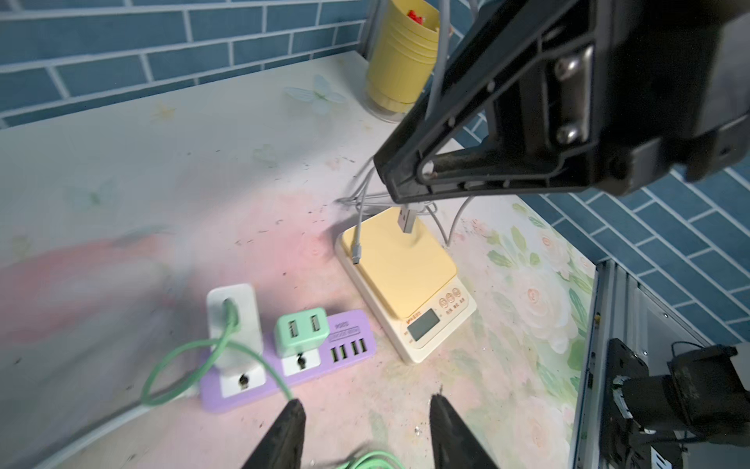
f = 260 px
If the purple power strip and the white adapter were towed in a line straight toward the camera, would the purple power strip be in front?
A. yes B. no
B
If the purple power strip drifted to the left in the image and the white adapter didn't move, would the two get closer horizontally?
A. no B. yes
B
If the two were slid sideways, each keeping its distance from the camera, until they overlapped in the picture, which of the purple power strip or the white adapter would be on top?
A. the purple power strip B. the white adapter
B
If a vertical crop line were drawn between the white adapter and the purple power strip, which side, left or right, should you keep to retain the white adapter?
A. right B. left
B
